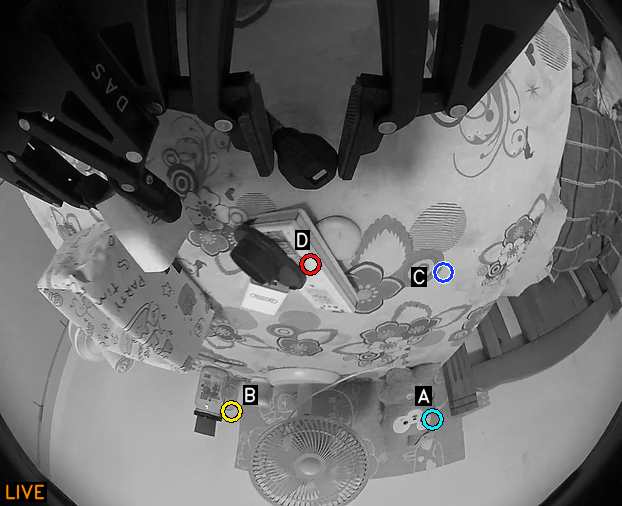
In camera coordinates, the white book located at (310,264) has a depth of 6.8 inches.
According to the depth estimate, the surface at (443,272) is 8.9 inches from the camera.
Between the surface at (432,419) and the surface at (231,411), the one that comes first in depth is the surface at (432,419).
